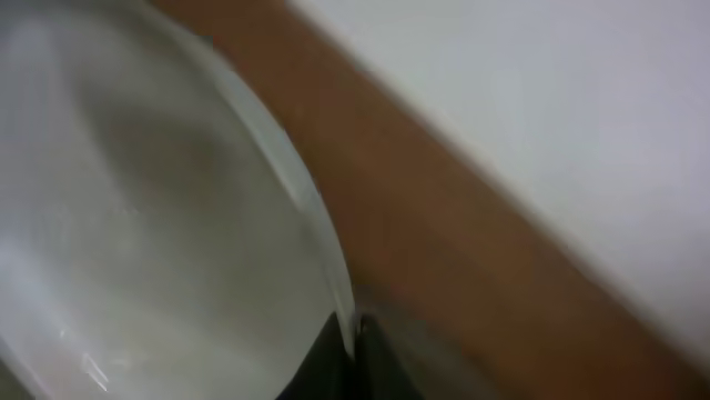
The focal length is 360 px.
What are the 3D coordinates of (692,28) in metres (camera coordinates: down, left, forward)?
(-0.153, -0.307, 0.323)

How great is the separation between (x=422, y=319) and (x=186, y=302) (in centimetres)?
27.9

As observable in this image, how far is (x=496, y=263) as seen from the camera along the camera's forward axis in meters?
0.453

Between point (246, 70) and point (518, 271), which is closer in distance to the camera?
point (246, 70)

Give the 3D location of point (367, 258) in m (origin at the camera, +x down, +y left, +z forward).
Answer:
(0.059, -0.016, 0.355)

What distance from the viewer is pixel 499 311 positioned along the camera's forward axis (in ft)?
1.383

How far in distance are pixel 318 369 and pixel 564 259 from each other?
579mm

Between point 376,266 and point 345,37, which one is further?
point 345,37

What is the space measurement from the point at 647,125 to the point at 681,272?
10.92 inches

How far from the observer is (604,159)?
44.1cm

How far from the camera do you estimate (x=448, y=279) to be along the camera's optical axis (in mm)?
401

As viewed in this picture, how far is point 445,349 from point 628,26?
14.02 inches

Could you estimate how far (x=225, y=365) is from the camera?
0.126 m

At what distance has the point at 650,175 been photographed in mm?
433

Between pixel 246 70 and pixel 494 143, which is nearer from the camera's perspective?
pixel 246 70

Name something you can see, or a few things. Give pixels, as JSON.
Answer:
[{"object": "glossy white plate", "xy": [144, 222]}]

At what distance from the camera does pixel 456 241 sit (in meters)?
0.432

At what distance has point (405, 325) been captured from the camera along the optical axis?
0.344m
